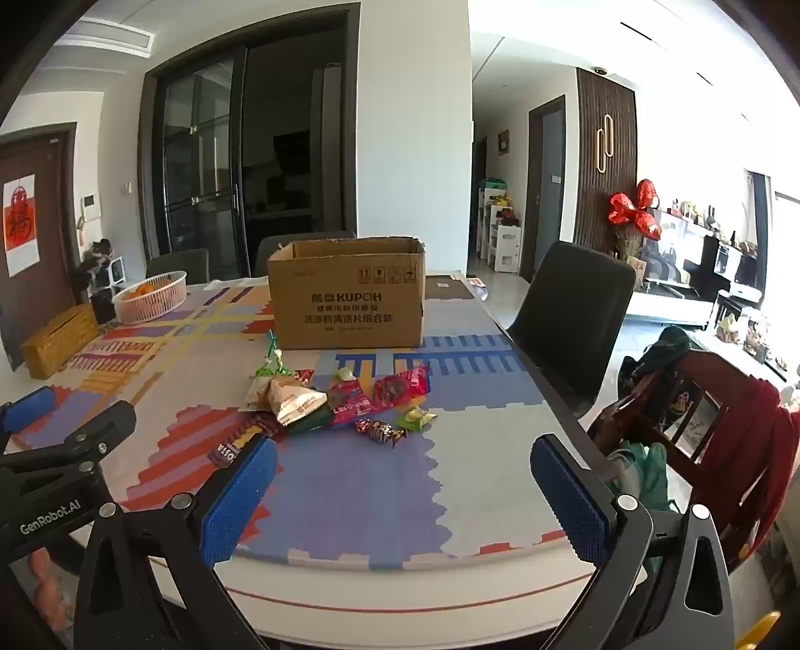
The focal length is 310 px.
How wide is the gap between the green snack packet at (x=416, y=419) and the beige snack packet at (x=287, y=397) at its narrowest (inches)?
3.2
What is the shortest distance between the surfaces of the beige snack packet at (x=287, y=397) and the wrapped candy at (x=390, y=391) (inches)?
2.3
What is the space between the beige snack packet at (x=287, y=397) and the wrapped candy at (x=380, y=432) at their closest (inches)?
1.6
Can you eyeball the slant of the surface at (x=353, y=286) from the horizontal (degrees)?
88
